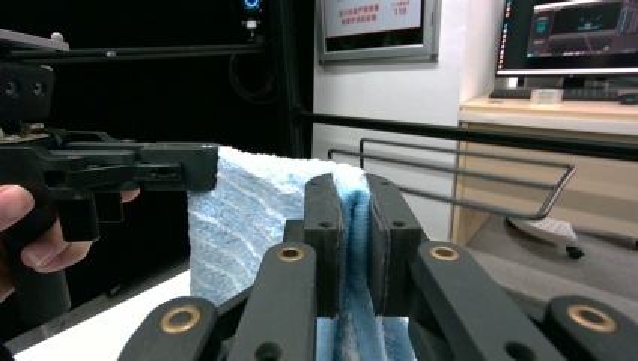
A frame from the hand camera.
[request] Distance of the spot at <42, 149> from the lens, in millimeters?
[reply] 161
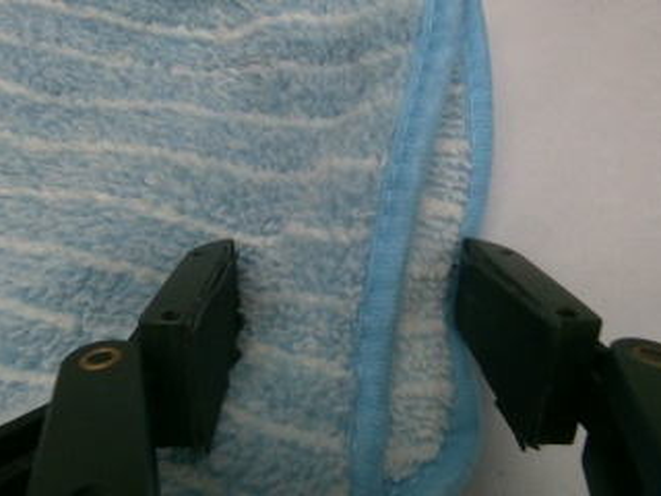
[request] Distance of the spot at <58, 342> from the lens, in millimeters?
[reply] 96
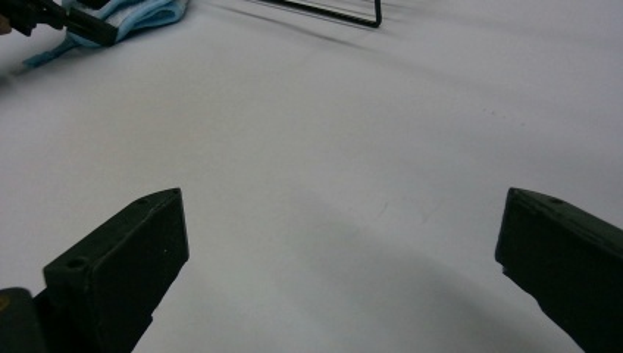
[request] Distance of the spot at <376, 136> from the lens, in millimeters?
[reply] 180
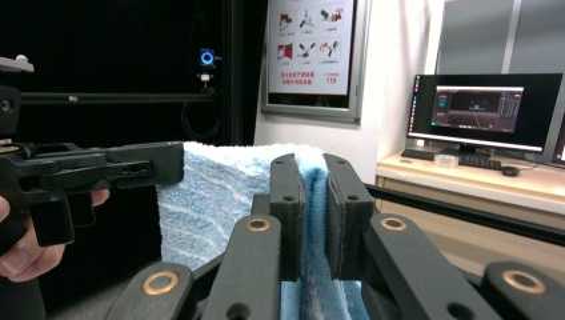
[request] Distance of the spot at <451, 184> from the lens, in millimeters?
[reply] 1182
